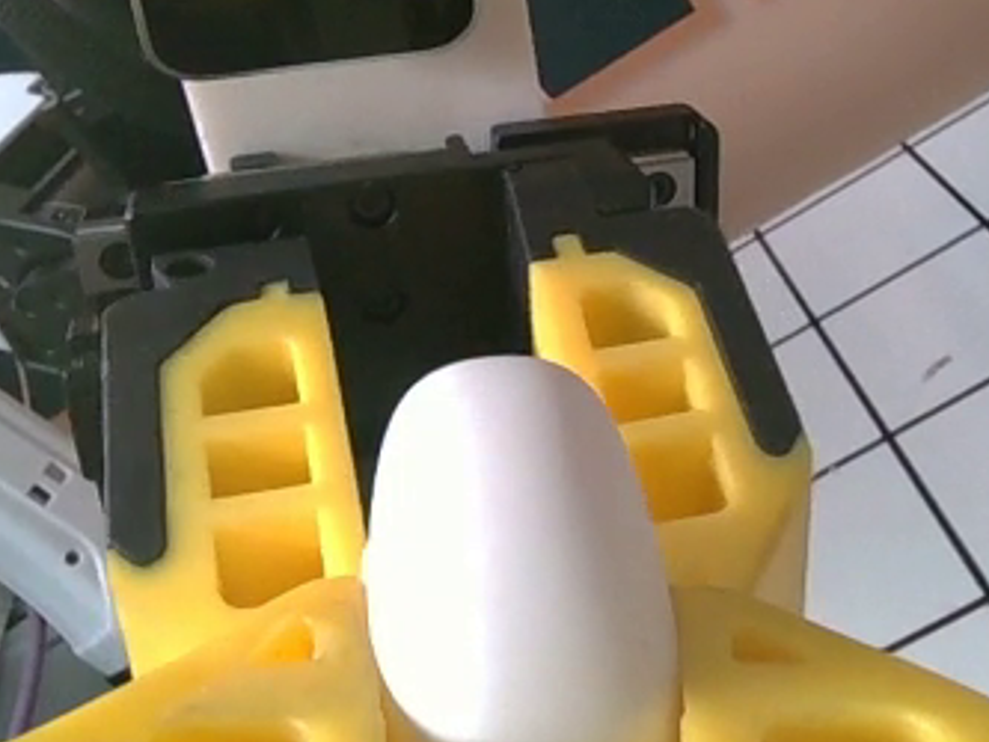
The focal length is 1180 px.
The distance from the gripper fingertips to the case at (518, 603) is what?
2.2 centimetres
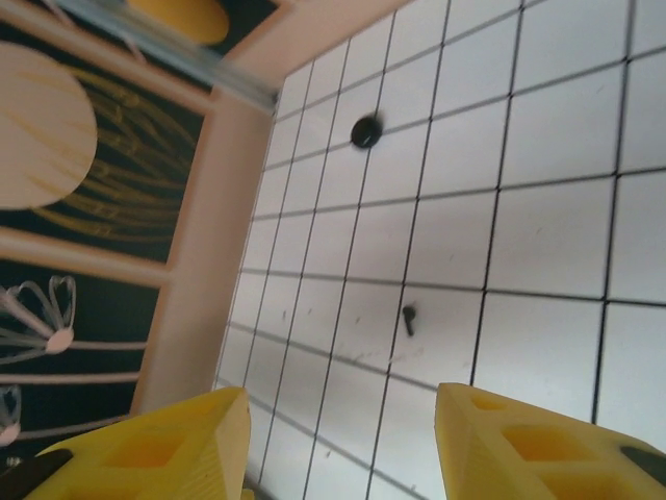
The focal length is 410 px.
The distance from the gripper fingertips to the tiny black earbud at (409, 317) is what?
35.3 centimetres
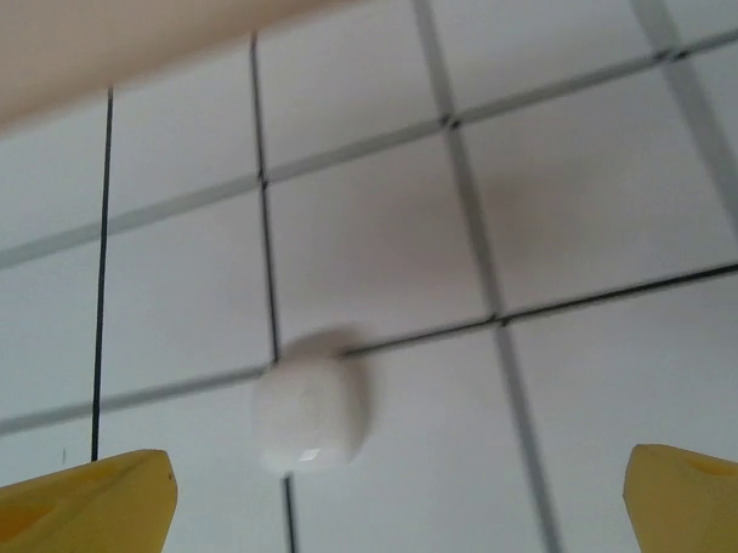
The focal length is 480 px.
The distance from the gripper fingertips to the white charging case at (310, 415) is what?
10.8 centimetres
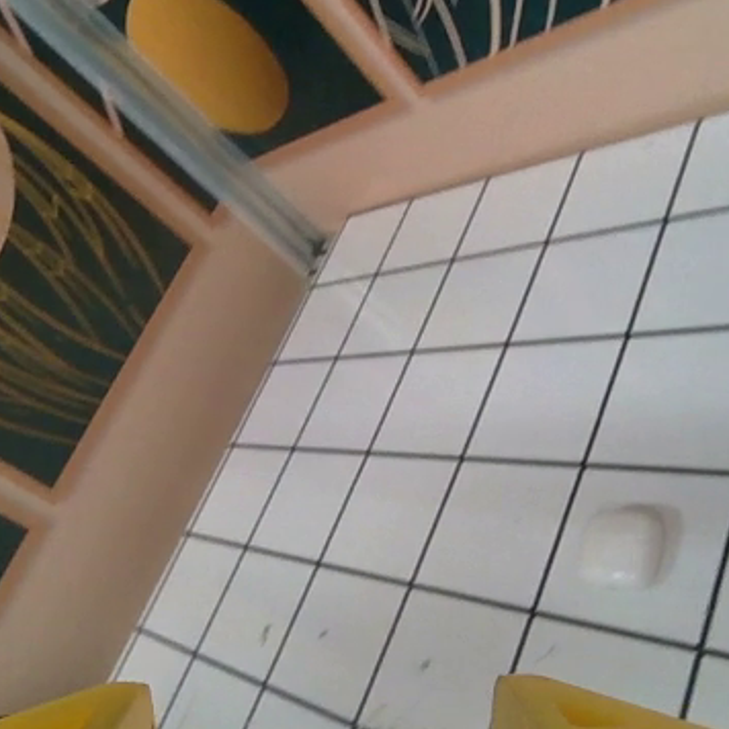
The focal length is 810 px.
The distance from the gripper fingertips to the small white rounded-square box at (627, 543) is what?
40.1 centimetres
